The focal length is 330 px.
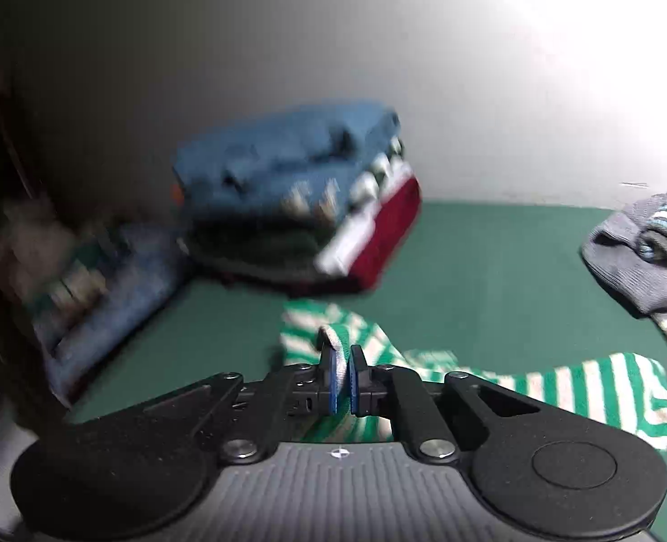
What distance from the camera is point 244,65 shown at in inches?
17.75

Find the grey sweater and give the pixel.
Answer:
[650,255]

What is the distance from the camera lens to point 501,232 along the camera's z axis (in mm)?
343

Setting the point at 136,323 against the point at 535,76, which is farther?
the point at 136,323

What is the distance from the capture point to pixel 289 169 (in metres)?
0.278

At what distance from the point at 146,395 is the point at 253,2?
542 millimetres

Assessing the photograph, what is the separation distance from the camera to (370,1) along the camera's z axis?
310 mm

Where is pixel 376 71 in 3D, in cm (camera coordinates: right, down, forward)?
(5.4, -25.5, 37.2)

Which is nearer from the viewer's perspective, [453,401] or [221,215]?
[453,401]

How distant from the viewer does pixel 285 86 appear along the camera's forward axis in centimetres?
44.7

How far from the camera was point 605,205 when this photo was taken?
0.314 metres

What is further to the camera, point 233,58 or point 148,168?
point 148,168

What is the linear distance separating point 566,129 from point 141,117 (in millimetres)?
837

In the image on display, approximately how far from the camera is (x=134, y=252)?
27.82 inches

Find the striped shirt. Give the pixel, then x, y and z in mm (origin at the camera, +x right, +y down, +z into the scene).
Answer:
(591,394), at (155, 76, 147)

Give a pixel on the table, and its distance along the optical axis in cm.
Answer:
(478, 268), 30.9 cm

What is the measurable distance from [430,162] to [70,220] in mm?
1602

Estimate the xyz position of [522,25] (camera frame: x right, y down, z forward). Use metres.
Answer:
(0.203, -0.266, 0.246)

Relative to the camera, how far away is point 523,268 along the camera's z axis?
0.940 feet

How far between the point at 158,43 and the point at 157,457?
727 mm
